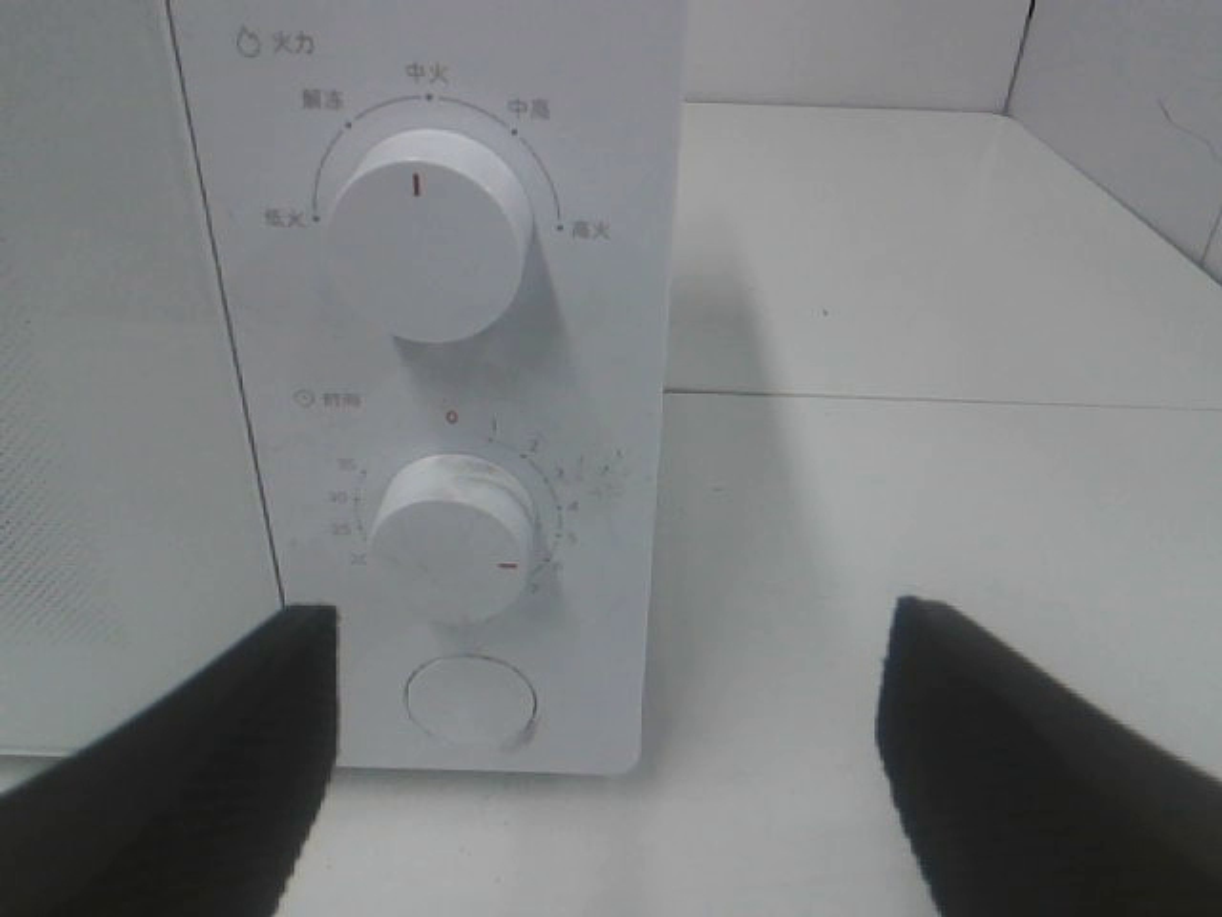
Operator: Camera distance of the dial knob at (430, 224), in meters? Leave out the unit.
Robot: 0.173
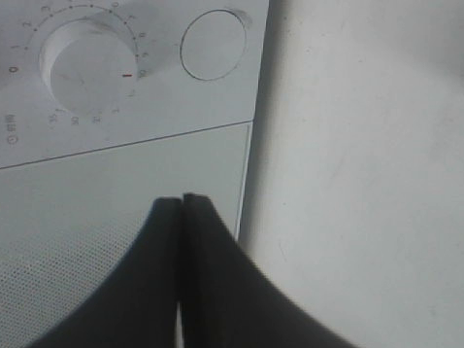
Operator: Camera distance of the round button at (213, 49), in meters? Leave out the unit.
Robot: 0.230
